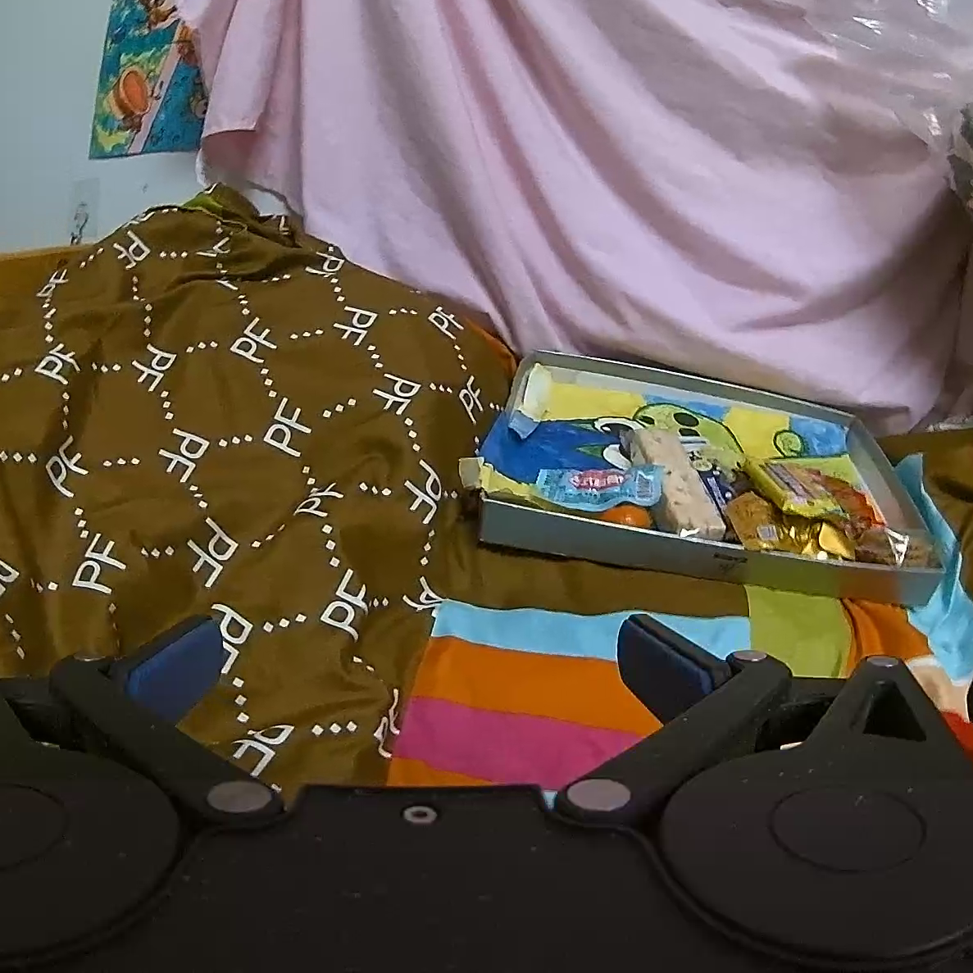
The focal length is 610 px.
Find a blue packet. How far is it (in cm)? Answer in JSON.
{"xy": [579, 489], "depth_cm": 40.9}
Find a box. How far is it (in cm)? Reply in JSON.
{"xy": [511, 523], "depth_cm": 38.8}
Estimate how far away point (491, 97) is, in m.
0.528
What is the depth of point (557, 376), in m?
0.580
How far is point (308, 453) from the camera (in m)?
0.389
